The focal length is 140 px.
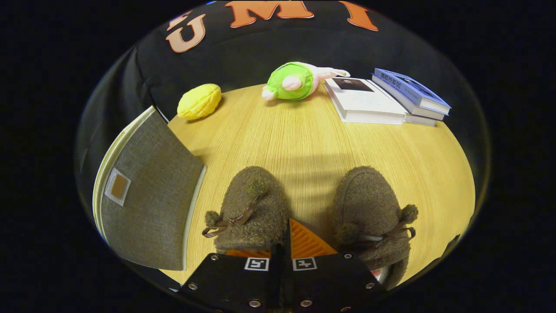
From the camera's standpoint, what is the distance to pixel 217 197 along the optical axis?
0.725ft

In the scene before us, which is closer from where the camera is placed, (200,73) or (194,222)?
(194,222)

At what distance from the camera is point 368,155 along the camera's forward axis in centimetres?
22.2

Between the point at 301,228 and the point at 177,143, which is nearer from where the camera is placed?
the point at 301,228

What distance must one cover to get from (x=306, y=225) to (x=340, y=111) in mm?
281

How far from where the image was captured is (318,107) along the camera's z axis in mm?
330

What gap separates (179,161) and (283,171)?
176 mm

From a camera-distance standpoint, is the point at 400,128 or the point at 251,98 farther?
the point at 251,98

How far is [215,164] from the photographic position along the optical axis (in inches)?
10.59

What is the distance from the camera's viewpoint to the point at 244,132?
1.038ft

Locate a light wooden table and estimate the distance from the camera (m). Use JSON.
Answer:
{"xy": [313, 143], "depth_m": 0.258}

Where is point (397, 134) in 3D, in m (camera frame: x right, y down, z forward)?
(0.258, -0.070, 0.237)

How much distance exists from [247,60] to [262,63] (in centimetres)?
7.5

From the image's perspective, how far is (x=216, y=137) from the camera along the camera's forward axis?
1.082 feet

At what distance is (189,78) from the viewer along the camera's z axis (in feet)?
1.80

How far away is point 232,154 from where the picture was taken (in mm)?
278

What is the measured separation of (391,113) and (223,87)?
76.0 centimetres

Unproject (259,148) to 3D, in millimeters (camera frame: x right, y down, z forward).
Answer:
(-44, -30, 273)
